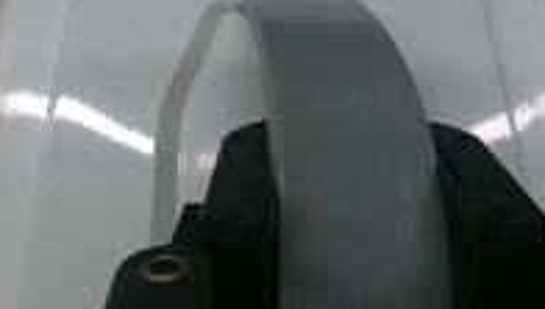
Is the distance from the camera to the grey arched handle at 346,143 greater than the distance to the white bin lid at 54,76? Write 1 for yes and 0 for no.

0

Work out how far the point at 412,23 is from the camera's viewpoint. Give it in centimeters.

19.7 centimeters

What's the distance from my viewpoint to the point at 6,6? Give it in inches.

7.8 inches

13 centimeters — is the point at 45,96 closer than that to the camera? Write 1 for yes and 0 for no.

0

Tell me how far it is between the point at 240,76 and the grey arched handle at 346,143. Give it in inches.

4.1 inches

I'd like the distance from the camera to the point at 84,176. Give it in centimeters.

17.4 centimeters

